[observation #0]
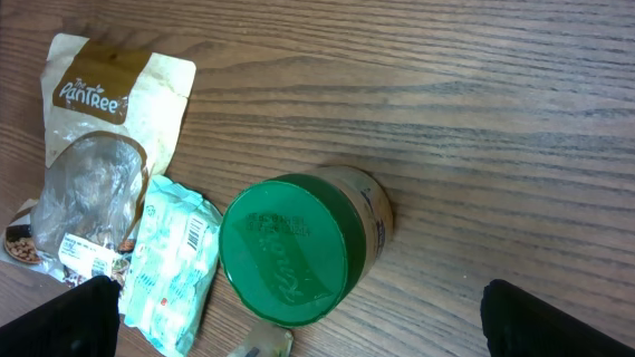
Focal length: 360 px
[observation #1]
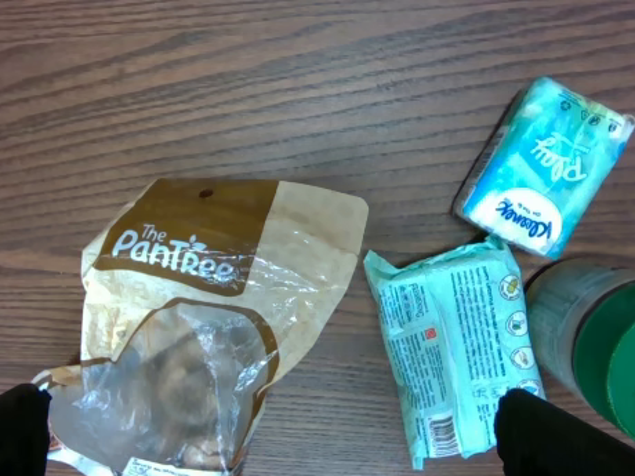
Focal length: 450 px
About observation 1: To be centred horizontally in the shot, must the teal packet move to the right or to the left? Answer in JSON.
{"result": "left"}

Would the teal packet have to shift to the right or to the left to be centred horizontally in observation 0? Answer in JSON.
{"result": "right"}

